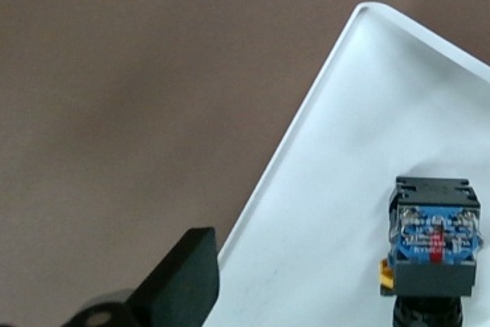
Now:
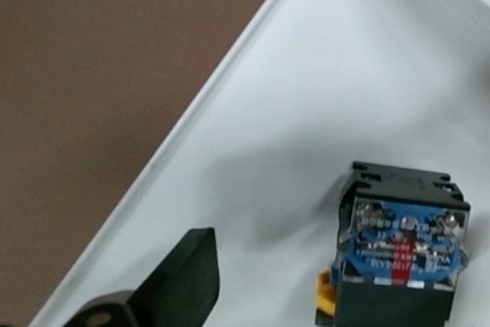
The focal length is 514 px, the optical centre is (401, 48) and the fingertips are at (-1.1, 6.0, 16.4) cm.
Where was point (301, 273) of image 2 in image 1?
[367, 260]
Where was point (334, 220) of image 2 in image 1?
[386, 221]
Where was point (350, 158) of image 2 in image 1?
[394, 173]
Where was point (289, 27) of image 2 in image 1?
[340, 90]
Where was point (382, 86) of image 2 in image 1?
[411, 120]
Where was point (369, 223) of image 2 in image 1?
[409, 222]
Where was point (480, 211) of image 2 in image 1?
out of view
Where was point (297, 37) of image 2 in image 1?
[346, 96]
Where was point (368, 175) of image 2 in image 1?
[407, 187]
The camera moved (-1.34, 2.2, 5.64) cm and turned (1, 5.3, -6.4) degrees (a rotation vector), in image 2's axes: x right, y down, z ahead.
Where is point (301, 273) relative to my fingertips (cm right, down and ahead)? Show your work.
Match in image 1: (367, 260)
Lens distortion: small
Without the rotation = (367, 260) rotated by (-1, -5.3, 6.4) degrees = (294, 265)
Parallax in y = 265 - 273 = -8 px, too small to triangulate
Depth by eye ≈ 16.7 cm
Right of the camera = (x - centre x) · depth / focal length = (301 - 401) · 16.7 / 514 = -3.2 cm
Down from the camera = (y - centre y) · depth / focal length = (273 - 48) · 16.7 / 514 = 7.3 cm
Offset = (right, down, depth) - fingertips = (-3.2, 7.3, 16.7) - (-1.1, 6.0, 16.4) = (-2.1, 1.3, 0.3) cm
Would closing now pinch that exact spot? maybe
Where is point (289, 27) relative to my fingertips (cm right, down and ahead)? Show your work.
Match in image 1: (340, 90)
Lens distortion: small
Without the rotation = (340, 90) rotated by (-1, -5.3, 6.4) degrees = (286, 90)
Parallax in y = 90 - 27 = 63 px
Pixels from centre = 90 - 48 = 42 px
Depth = (focal length · move down - pixels from centre · move ahead) / parallax = (514 · 2.2 - 42 · 5.64) / 63 = (1130.8 - 236.88) / 63 = 893.92 / 63 = 14.2 cm
Right of the camera = (x - centre x) · depth / focal length = (289 - 401) · 14.2 / 514 = -3.1 cm
Down from the camera = (y - centre y) · depth / focal length = (27 - 48) · 14.2 / 514 = -0.6 cm
Offset = (right, down, depth) - fingertips = (-3.1, -0.6, 14.2) - (-1.1, 6.0, 16.4) = (-2.0, -6.6, -2.2) cm
Would closing now pinch that exact spot? no
